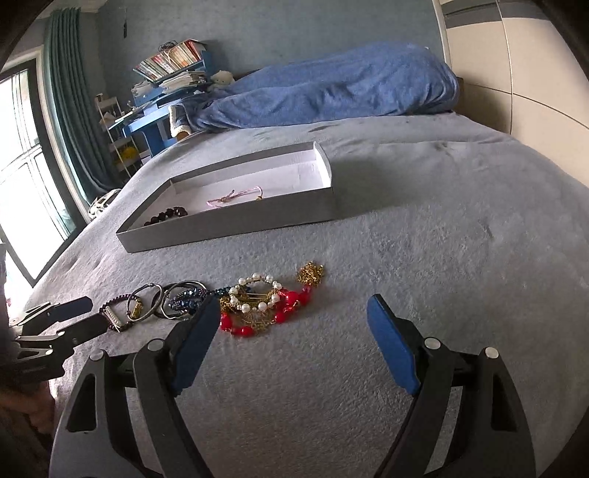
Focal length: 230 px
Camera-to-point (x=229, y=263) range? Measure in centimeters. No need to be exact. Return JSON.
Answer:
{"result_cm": 21}
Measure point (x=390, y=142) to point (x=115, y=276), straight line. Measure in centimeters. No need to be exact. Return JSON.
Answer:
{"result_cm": 56}
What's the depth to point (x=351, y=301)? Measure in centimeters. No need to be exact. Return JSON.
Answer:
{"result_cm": 15}
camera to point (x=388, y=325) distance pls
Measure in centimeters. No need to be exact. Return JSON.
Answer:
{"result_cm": 9}
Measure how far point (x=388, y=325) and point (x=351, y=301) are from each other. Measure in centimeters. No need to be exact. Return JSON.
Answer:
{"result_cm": 6}
